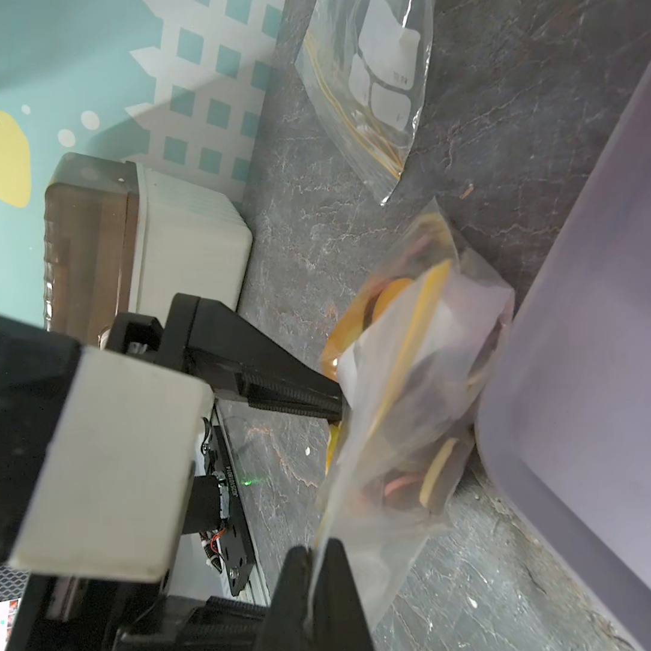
Prompt: Compute the x-y correction (gripper frame, no approach) needed to point the gripper at the ziploc bag at (364, 53).
Response: 31 millimetres to the right, 127 millimetres up

Prompt: What's the approach distance from the fingertips to the ziploc bag at (364, 53)?
Response: 227 millimetres

